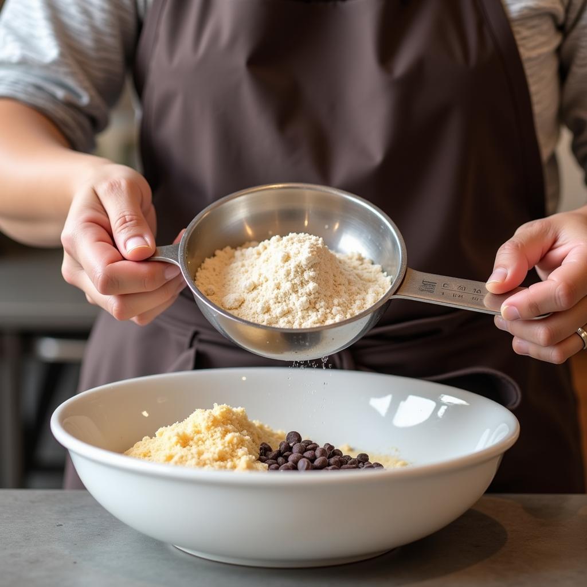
Along the camera's viewing axis, the spot at <252, 49> is 0.96 meters out.
Along the camera's viewing axis, the bowl base near <282, 562> is 0.71 meters out.
Along the camera's viewing axis, the bowl rim near <254, 476> is 0.66 meters out.
Along the camera's viewing axis, the spot at <355, 281> is 0.86 meters out.
